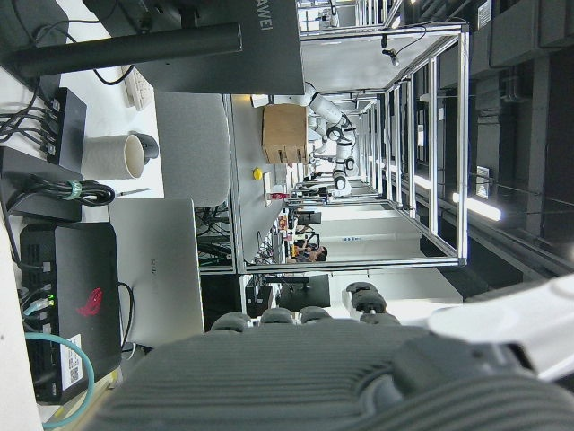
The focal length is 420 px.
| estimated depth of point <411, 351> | 0.082 m |
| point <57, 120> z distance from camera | 0.719 m |
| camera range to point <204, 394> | 0.090 m |
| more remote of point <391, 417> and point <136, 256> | point <136, 256> |
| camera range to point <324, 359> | 0.094 m |
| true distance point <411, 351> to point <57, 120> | 0.789 m |
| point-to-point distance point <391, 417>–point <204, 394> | 0.043 m |
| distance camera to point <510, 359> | 0.084 m |
